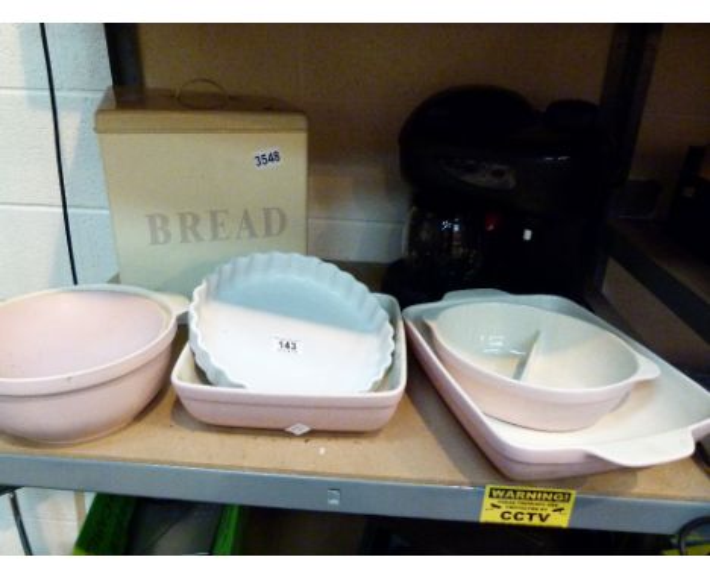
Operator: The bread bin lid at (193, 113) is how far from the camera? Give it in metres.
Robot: 1.039 m
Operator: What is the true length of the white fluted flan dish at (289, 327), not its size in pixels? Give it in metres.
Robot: 0.269 m
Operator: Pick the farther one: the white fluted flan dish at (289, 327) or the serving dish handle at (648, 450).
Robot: the white fluted flan dish
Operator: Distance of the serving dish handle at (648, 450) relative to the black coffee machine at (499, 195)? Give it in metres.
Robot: 0.397 m
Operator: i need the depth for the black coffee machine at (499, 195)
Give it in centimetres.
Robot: 105.5 cm
